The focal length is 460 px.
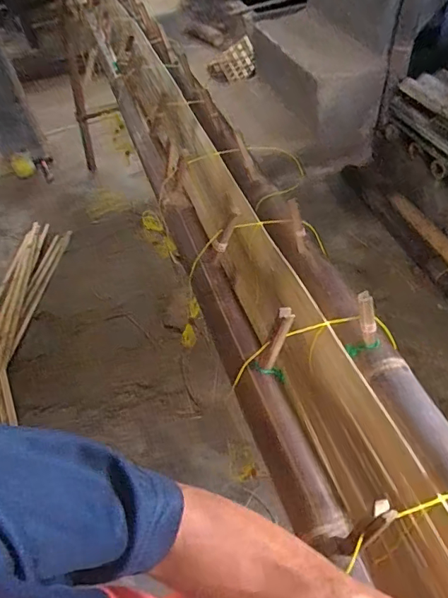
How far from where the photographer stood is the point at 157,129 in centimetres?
91.1

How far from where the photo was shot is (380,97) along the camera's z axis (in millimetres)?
2143

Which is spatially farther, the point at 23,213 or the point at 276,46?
the point at 276,46

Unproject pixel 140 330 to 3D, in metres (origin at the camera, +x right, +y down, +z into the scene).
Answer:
(-0.301, 0.114, 1.664)

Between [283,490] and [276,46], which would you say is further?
[276,46]

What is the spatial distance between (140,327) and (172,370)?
218 millimetres

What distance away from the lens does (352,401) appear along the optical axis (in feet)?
1.543

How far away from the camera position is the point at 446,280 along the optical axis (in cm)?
169.4

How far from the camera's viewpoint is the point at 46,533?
9.57 inches

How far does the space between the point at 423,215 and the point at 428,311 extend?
49.3 cm

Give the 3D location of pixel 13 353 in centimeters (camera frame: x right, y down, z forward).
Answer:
(-72.3, 18.5, 157.4)

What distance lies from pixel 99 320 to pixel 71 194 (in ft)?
2.338

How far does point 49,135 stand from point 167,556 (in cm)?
232.0

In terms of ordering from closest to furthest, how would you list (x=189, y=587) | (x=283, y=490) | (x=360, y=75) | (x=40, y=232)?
(x=189, y=587)
(x=283, y=490)
(x=40, y=232)
(x=360, y=75)

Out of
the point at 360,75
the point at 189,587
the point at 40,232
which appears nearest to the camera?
the point at 189,587

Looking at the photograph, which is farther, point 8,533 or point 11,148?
point 11,148

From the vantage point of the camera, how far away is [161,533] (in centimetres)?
29.1

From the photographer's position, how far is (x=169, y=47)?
1.040 m

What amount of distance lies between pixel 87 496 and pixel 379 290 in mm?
1624

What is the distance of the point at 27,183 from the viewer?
211.3cm

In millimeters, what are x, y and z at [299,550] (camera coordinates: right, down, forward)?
(49, 161, 295)

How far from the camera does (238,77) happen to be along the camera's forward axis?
2653 mm

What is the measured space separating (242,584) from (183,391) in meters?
1.224
